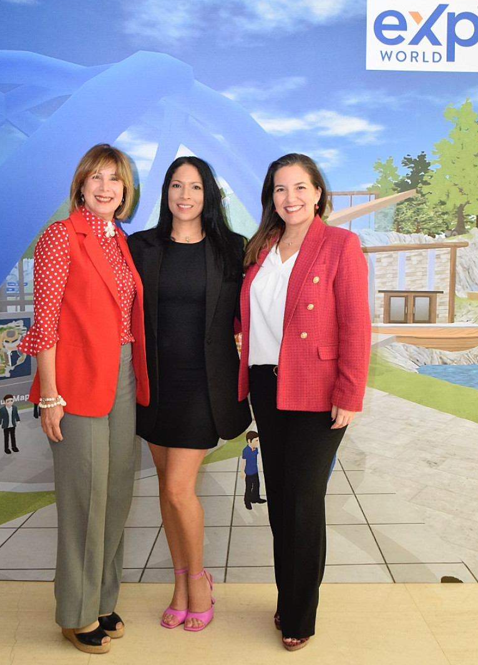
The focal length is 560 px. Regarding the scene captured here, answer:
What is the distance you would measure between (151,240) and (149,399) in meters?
0.59

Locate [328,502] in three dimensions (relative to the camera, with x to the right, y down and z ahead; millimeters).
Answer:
(450, 857, 2825)

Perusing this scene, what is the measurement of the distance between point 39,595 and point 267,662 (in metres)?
1.07

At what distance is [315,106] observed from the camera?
2760mm

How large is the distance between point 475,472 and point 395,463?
0.39 meters

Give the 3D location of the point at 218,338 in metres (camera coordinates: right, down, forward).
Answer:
(-0.08, 0.02, 2.02)

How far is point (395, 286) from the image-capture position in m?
2.85

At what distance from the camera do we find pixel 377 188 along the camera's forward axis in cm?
280

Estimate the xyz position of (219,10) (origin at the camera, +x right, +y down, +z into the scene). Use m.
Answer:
(-0.09, -1.53, 2.69)

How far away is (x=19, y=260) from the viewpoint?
2748 mm

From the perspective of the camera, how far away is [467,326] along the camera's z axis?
2883mm

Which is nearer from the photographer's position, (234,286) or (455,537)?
(234,286)

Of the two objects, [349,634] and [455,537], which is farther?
[455,537]

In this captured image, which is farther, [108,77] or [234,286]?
[108,77]

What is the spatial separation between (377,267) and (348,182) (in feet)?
1.46

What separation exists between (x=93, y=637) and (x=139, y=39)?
2.59 m

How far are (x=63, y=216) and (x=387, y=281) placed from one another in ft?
5.42

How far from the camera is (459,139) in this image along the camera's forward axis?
9.06 ft

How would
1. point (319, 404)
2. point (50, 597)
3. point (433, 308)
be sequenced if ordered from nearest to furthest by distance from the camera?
point (319, 404), point (50, 597), point (433, 308)

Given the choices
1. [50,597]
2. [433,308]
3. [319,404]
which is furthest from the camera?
[433,308]

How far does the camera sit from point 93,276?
1.85 metres

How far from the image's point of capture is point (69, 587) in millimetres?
1949

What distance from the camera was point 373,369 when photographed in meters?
2.89
